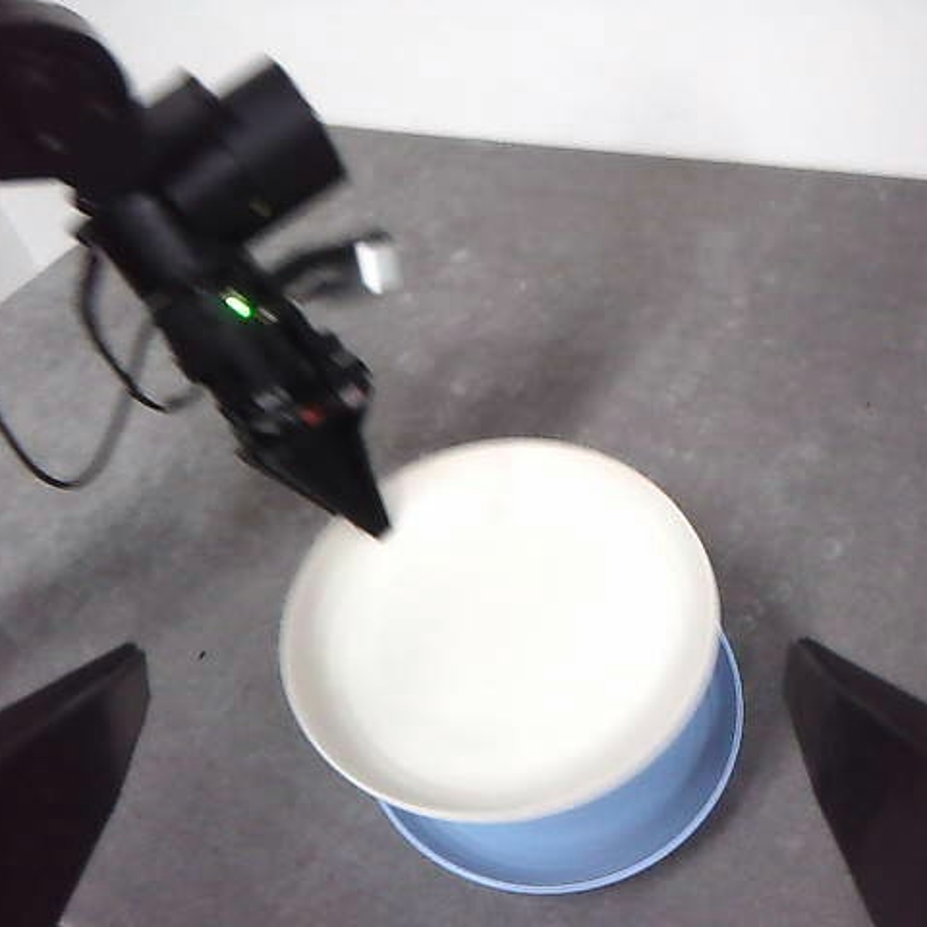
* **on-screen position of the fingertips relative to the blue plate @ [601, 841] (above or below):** Above.
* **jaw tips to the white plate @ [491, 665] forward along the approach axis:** 22.9 centimeters.
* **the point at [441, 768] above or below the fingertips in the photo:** Below.
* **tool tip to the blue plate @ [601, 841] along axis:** 21.8 centimeters.
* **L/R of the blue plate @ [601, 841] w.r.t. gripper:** Right.
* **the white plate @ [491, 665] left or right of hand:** Right.
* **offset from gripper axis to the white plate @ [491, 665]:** Right 1.1 centimeters, down 15.6 centimeters.
